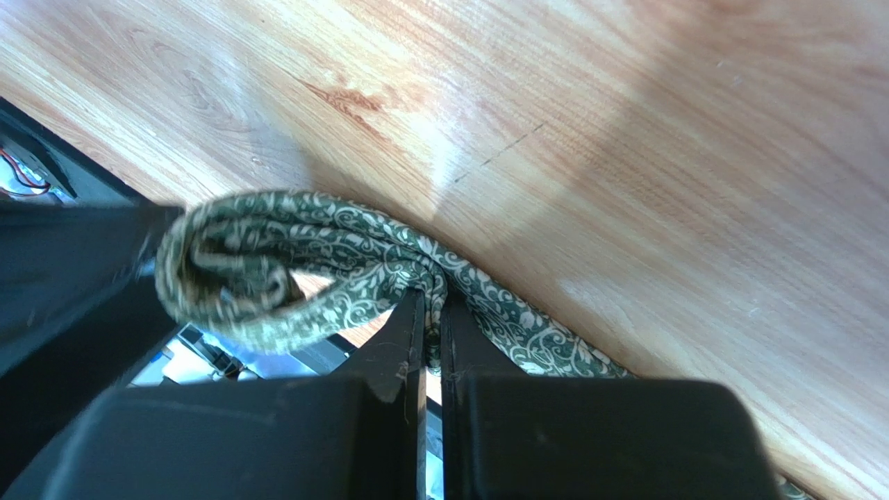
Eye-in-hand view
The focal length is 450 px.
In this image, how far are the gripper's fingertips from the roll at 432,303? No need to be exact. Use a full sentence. The roll at 432,303 sits 20 mm from the gripper's fingertips.
